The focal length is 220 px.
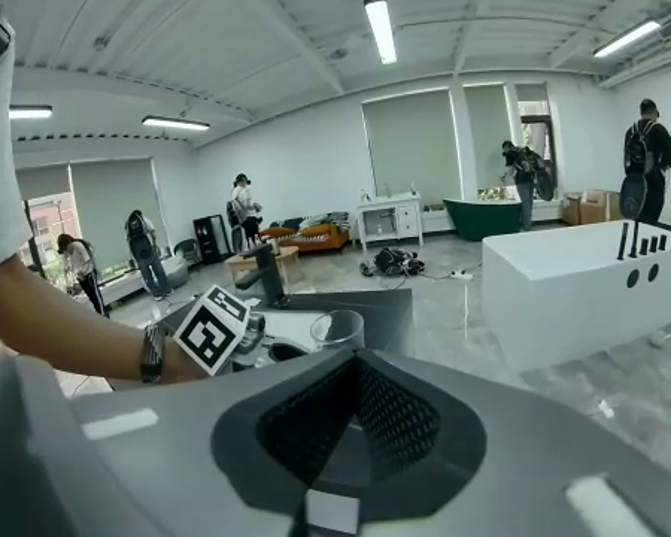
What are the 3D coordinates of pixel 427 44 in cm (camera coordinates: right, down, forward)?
(118.7, -301.1, 201.0)

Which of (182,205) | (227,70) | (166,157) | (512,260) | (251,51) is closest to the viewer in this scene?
(512,260)

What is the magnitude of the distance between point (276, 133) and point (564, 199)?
5643mm

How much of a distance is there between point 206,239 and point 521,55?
283.39 inches

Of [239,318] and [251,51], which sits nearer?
[239,318]

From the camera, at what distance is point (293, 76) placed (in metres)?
2.699

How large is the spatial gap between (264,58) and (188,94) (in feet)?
4.346

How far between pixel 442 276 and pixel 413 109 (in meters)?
3.019

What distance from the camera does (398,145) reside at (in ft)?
11.636

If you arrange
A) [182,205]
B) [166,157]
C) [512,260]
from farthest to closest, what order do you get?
1. [182,205]
2. [166,157]
3. [512,260]

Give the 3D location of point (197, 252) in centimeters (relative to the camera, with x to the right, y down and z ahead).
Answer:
(-324.0, -30.4, 492.1)

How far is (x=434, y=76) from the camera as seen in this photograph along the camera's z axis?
2.811 m

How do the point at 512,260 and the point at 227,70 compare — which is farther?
the point at 227,70

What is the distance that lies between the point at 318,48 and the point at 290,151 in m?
2.115

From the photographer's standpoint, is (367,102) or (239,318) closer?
(239,318)

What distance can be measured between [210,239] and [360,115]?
13.748ft

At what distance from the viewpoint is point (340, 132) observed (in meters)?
3.649

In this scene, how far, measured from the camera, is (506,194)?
325.2 cm

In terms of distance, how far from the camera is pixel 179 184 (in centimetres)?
438.4

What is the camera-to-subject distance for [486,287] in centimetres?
142.2

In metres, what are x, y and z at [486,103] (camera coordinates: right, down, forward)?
(2.574, -2.790, 2.740)

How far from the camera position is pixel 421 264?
253.6 cm

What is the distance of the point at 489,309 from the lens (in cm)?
139.2
